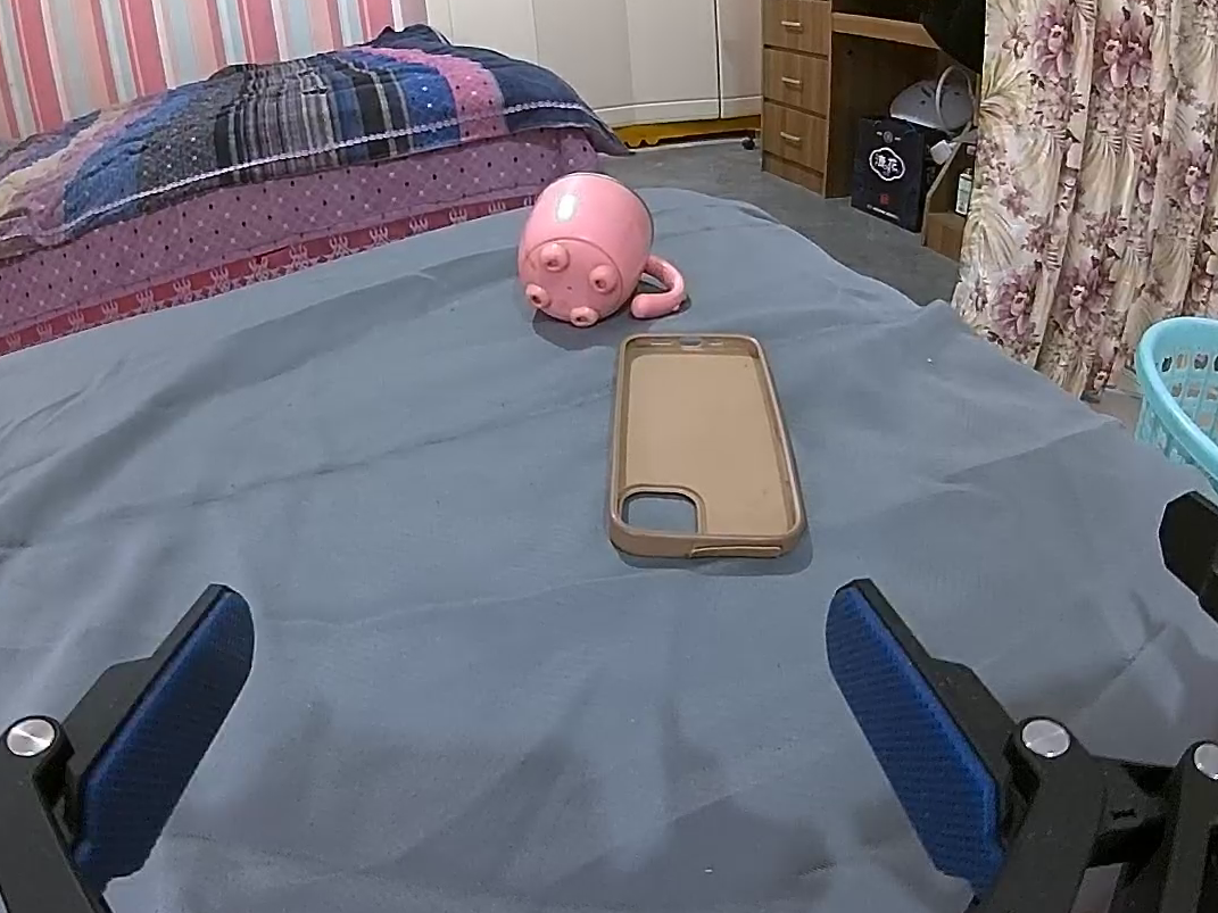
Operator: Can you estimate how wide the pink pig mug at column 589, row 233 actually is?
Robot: 81 mm.
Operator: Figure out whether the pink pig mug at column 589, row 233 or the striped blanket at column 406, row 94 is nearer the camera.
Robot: The pink pig mug.
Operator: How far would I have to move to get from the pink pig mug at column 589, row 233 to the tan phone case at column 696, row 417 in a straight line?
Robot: 128 mm.
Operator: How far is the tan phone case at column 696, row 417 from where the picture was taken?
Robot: 319 mm.
